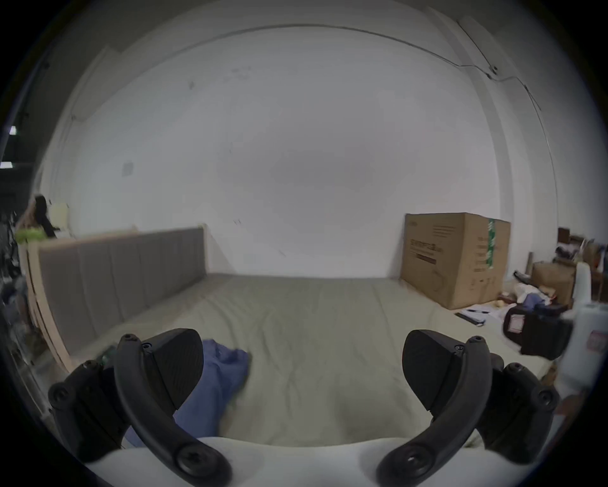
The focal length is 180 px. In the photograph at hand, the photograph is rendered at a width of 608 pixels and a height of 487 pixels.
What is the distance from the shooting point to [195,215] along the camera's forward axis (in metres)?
1.247

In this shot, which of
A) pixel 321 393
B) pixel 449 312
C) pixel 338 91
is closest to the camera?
pixel 321 393

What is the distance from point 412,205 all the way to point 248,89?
1.686 meters

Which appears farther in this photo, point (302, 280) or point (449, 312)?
point (302, 280)

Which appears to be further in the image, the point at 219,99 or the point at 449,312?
the point at 219,99

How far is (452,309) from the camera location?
662mm

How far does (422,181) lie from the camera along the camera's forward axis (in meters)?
1.186

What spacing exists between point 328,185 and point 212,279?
1.104 m

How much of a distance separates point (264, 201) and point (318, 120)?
746 mm

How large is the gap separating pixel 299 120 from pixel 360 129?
0.469 meters

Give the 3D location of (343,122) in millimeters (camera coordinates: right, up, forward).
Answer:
(298, 927, 1154)

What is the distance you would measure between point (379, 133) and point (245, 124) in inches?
41.31

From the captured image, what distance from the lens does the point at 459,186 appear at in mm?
1160

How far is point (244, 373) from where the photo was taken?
0.382 metres

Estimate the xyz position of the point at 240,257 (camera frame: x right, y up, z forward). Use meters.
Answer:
(-0.471, -0.096, 1.279)

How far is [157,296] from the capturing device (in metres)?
0.665

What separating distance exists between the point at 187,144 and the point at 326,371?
1.782 meters

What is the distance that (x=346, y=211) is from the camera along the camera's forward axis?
1235 millimetres

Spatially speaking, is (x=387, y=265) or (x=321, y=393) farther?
(x=387, y=265)

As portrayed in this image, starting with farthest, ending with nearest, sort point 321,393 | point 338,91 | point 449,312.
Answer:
point 338,91, point 449,312, point 321,393

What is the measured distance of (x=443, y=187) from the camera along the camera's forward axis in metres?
1.176

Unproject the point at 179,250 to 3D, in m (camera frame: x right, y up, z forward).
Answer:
(-0.737, -0.037, 0.898)

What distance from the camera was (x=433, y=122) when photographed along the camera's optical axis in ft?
3.611
